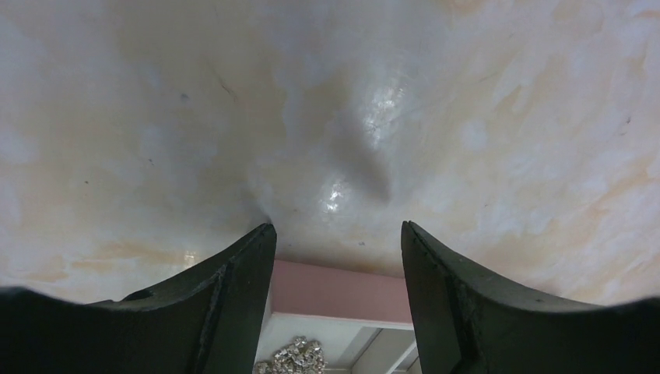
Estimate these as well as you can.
What's the spatial distance between the spot at <180, 79> and the spot at <607, 234>? (Unit: inches) Return JSON. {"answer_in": 10.1}
Estimate the true distance between the spot at <251, 24> and the spot at <138, 21>. (Unit: inches) Return JSON. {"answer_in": 1.3}
For the log: distance between the spot at <370, 266> and the spot at <496, 50>? (Unit: inches) Return JSON. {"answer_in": 4.6}
Of the spot at <180, 79> and the spot at <370, 266>, which has the smaller depth? Return JSON. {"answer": "spot at <180, 79>"}
Is the spot at <138, 21> less than 6 inches from the camera? Return JSON. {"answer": true}
Between the spot at <607, 234> and the spot at <39, 238>, which is nearer the lens? Return JSON. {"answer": "spot at <39, 238>"}
which of the spot at <496, 50> and the spot at <251, 24> does the camera see from farther away
Return JSON. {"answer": "spot at <496, 50>"}
